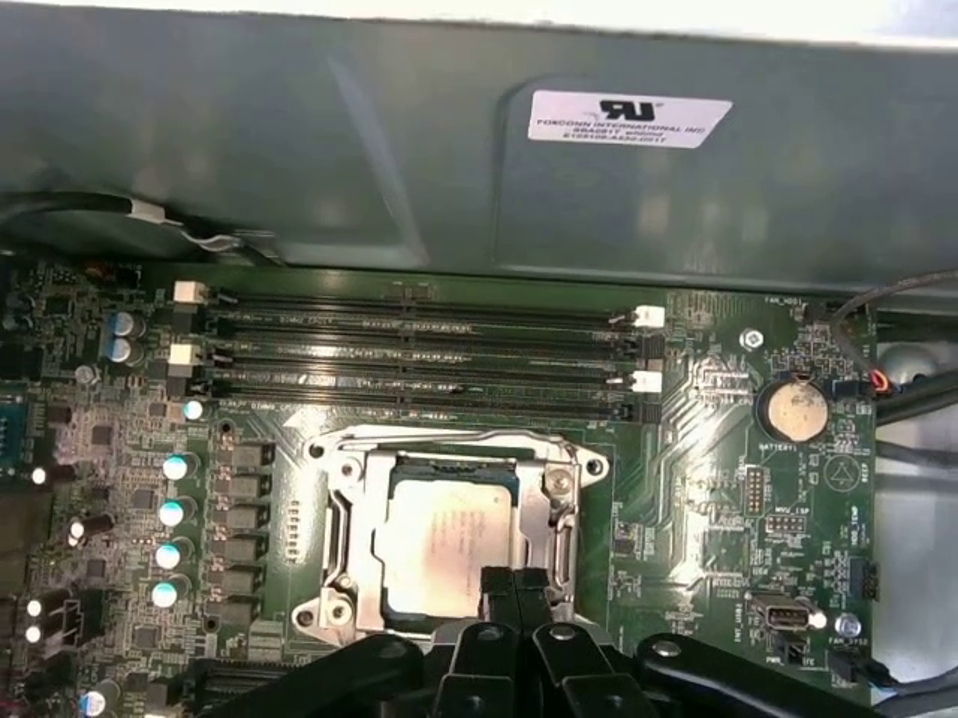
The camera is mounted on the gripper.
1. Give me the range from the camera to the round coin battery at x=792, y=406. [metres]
Estimated at 0.196 metres.
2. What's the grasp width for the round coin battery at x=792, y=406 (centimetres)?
I'd say 2.3 centimetres.
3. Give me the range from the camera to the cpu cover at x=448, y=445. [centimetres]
The camera is 19.9 centimetres from the cpu cover at x=448, y=445.
